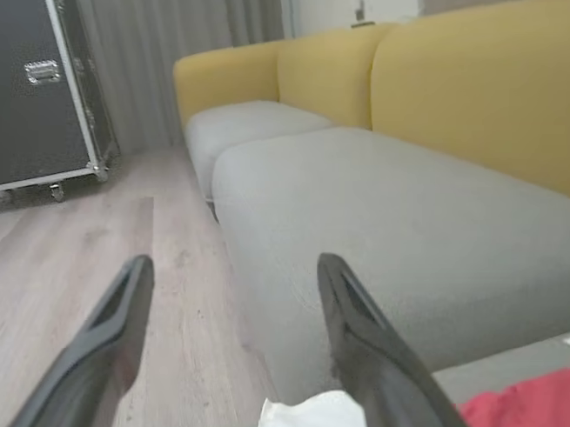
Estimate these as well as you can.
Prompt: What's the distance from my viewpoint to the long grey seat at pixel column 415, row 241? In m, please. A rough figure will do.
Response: about 0.65 m

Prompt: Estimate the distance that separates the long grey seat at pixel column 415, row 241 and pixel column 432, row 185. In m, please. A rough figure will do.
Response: about 0.25 m

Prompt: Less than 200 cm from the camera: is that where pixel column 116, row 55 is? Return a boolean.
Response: false

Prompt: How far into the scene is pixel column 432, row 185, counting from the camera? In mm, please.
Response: about 863 mm

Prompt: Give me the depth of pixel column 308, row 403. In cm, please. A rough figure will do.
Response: about 39 cm

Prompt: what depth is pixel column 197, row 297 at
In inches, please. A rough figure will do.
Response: about 48 in

